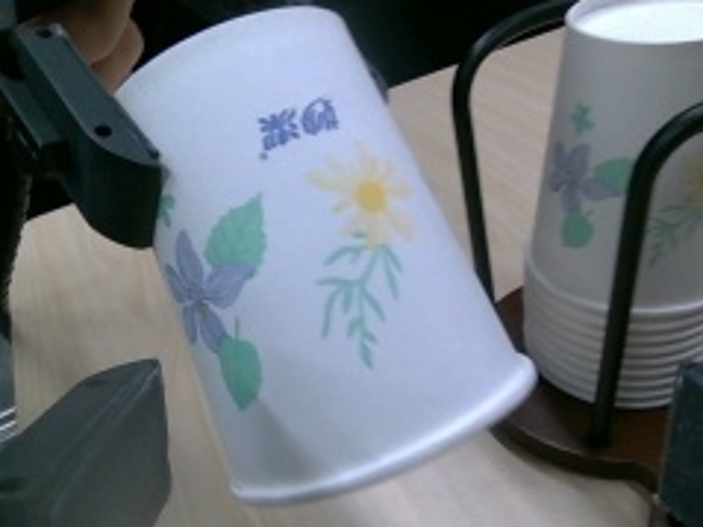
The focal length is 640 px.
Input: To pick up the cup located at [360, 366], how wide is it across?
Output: 5.3 cm
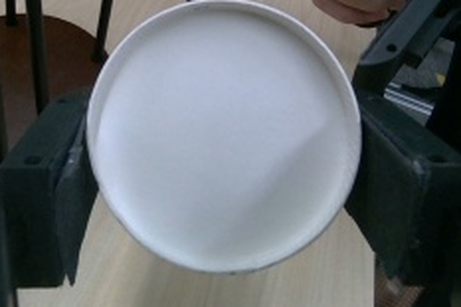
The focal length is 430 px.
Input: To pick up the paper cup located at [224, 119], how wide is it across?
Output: 5.1 cm
